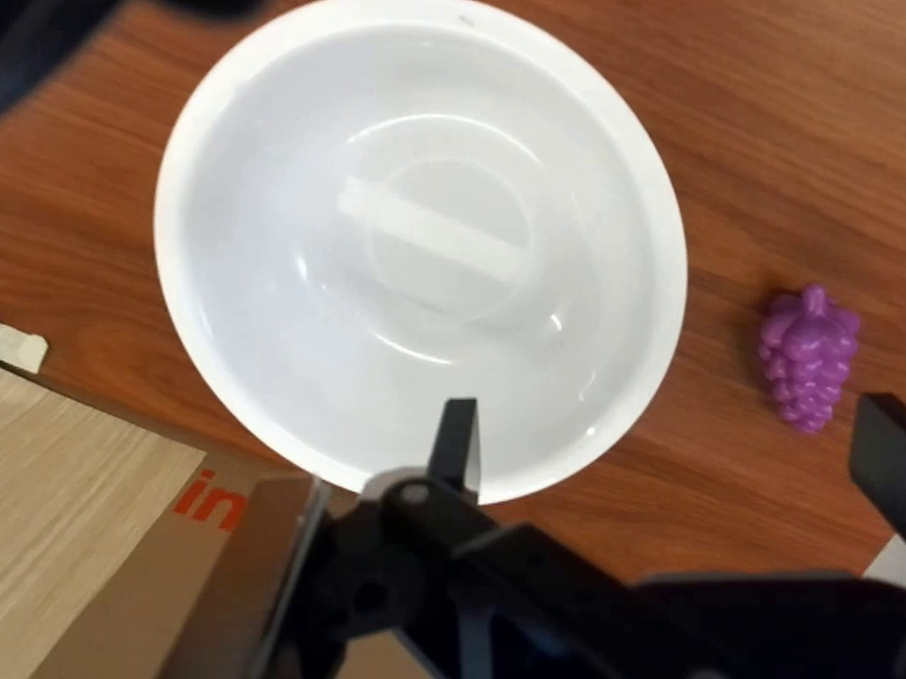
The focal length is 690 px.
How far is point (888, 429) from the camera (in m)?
0.145
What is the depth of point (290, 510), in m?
0.106
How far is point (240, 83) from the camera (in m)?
0.259
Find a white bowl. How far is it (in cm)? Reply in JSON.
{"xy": [421, 256], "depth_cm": 34.3}
